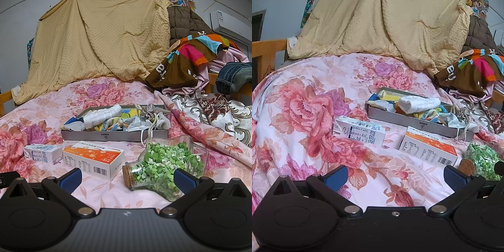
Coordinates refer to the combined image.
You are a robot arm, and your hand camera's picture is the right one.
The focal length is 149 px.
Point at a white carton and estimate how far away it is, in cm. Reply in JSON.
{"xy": [359, 131], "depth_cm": 30.1}
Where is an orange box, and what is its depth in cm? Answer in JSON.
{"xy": [429, 148], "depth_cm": 30.4}
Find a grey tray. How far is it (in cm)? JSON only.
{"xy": [414, 121], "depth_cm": 43.3}
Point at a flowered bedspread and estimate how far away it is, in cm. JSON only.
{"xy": [301, 117], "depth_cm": 22.3}
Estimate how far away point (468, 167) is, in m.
0.298
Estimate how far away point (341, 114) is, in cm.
37.6
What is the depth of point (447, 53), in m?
0.863
